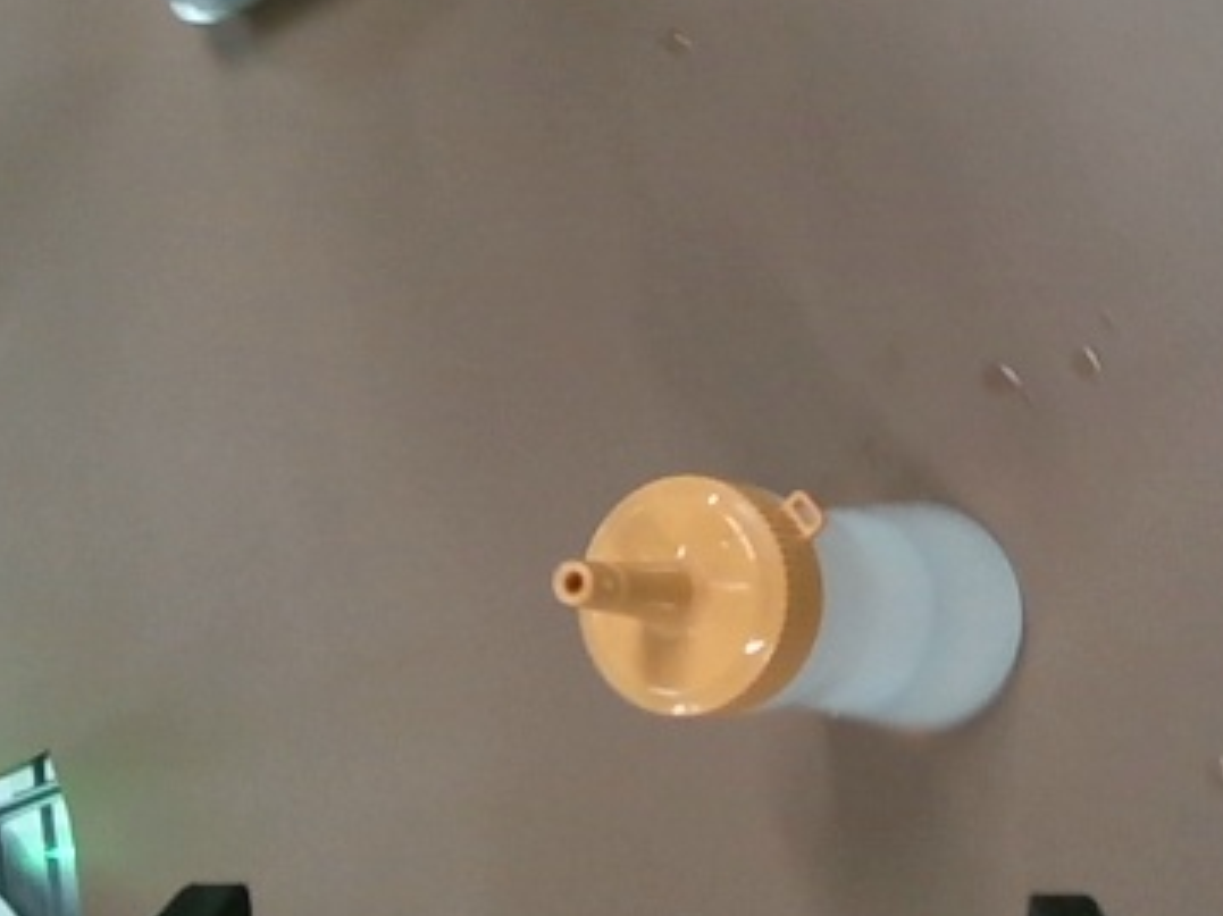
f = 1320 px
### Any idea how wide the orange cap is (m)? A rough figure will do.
roughly 0.06 meters

